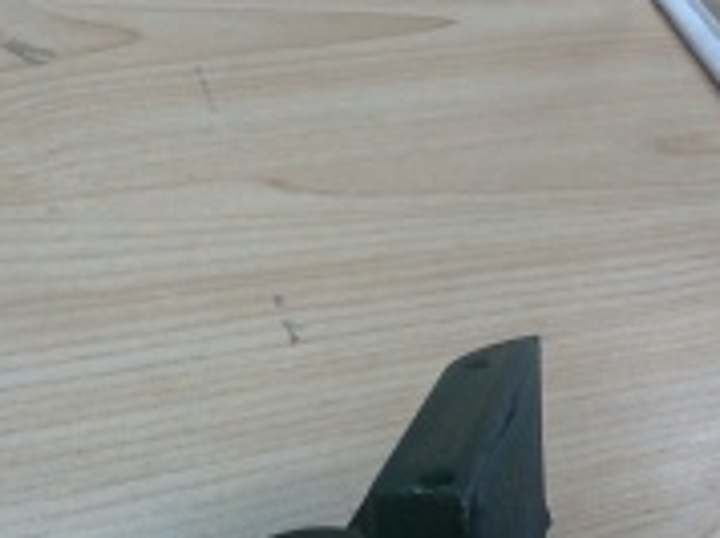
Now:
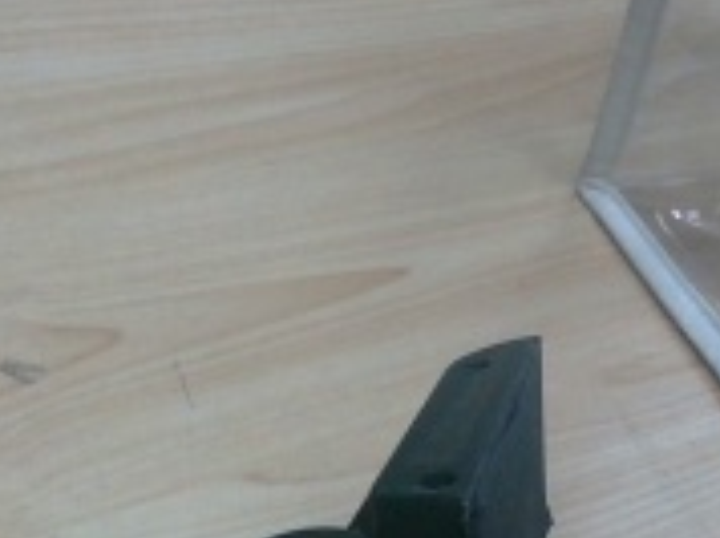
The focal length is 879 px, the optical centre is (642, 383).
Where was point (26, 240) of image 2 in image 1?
out of view
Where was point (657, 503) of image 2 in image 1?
[708, 267]
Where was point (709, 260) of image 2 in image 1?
out of view
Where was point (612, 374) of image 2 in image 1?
[666, 143]
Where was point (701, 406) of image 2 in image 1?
out of view
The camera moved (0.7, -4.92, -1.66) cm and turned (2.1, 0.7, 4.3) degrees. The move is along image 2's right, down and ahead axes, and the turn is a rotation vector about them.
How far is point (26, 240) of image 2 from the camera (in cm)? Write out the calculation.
In image 1: out of view, so can't triangulate
Depth by eye ≈ 21.9 cm
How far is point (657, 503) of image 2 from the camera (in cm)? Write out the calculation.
In image 1: (708, 267)
Lens distortion: small
With the camera's turn undone = (708, 267) rotated by (-2.1, -0.7, -4.3) degrees = (689, 295)
Disparity in y = 295 − 503 = -208 px
Pixels from centre = 295 − 383 = -88 px
Depth = (focal length × move down − pixels from centre × move ahead) / disparity = (879 × (-4.92) − (-88) × (-1.66)) / (-208) = (-4324.68 − 146.08) / (-208) = -4470.76 / (-208) = 21.5 cm
